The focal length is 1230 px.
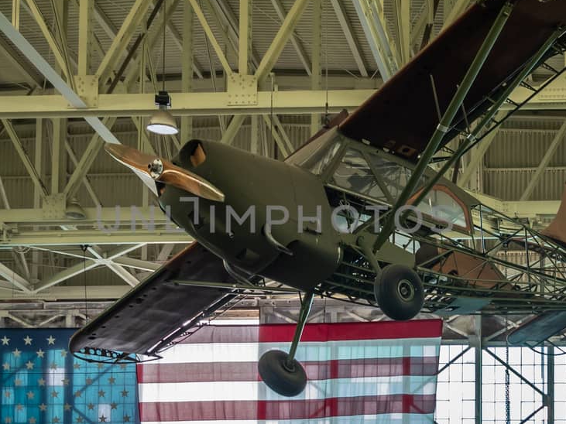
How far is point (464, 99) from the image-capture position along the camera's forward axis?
11.1 meters

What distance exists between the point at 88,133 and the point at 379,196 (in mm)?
17812

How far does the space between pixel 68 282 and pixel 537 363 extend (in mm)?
11569

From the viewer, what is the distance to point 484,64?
10911mm

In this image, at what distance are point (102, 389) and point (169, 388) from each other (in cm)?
152

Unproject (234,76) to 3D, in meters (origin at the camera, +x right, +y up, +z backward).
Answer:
(-0.58, 1.61, -14.59)

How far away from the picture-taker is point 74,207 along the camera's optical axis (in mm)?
22295

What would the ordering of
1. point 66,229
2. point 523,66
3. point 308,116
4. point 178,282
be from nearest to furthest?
point 523,66 → point 178,282 → point 66,229 → point 308,116

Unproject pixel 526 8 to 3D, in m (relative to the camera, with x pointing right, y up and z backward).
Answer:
(2.06, 1.72, -10.41)

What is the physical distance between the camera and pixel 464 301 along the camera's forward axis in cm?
1344

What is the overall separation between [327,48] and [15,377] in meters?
9.36

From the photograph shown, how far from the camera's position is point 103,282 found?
3089cm

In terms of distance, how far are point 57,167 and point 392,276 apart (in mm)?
12647

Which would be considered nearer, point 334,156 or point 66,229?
point 334,156

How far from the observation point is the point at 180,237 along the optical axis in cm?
2373

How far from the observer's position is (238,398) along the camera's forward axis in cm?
2428

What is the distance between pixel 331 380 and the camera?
24.3m

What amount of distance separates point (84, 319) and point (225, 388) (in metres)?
6.22

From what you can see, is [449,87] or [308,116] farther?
[308,116]

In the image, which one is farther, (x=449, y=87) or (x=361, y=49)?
(x=361, y=49)

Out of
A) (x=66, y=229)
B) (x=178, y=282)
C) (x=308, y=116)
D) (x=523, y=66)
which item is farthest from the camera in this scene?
(x=308, y=116)

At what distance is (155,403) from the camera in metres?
24.7

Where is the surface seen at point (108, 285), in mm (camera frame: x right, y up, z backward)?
(-4388, -1834, -30737)
